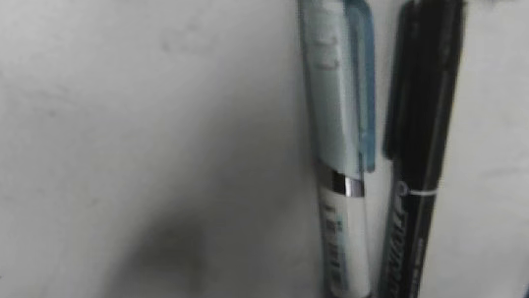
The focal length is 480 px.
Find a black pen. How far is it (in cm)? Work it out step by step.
Position in the image: (431, 22)
Edge pixels: (389, 158), (441, 164)
Size in pixels = √((441 − 389)² + (164 − 158)²) = 52 px
Real size ≈ 1.3 cm
Distance from the camera = focal length × real size / size in pixels = 480 × 1.3 / 52 = 12.0 cm
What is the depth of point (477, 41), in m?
0.120
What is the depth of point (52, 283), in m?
0.129
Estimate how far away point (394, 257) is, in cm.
13.4
